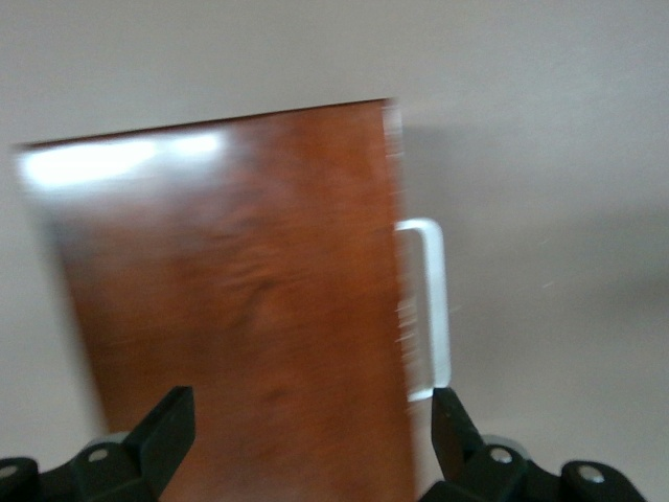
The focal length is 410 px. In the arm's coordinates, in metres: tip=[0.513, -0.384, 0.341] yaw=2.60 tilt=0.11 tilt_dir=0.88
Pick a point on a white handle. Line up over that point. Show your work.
White handle: at (425, 227)
Where the gripper would land: (326, 305)
Gap right in the picture ≈ 0.113 m
Gap up in the picture ≈ 0.029 m
Picture right, in the arm's axes = (cos(yaw), sin(yaw)) = (cos(2.60), sin(2.60)) = (-0.857, 0.516)
Picture up, in the arm's axes = (-sin(yaw), cos(yaw)) = (-0.516, -0.857)
Move = gap right × picture right + gap up × picture up = 0.113 × (-0.857, 0.516) + 0.029 × (-0.516, -0.857) = (-0.112, 0.033) m
Goal = tip + move = (0.513, -0.384) + (-0.112, 0.033) = (0.401, -0.351) m
Distance to move = √((-0.112)² + 0.033²) = 0.117 m
Lined up already (within 0.02 m)? 0.117 ≥ 0.02, so no
